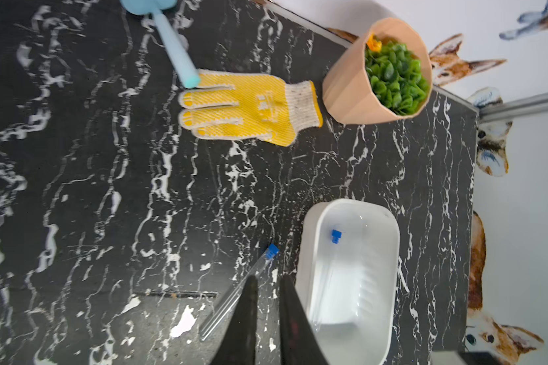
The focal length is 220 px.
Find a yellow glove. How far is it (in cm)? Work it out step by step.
Location: (238, 106)
Edge pixels: (178, 101), (320, 114)
Size in pixels = sqrt((320 - 178)**2 + (114 - 101)**2) = 143 px
Real size ~ 23.2 cm
Distance from the camera = focal length * real size / size in pixels = 220 * 23.2 / 143 = 35.7 cm
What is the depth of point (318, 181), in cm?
39.9
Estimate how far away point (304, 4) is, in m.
0.40
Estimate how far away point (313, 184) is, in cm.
39.6
